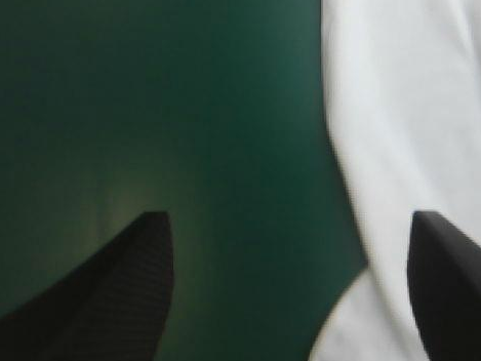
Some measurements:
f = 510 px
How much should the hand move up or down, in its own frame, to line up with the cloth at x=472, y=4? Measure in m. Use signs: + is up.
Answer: +0.026
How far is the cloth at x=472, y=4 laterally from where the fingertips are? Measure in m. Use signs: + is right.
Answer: +0.106
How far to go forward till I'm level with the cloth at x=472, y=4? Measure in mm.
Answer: 197
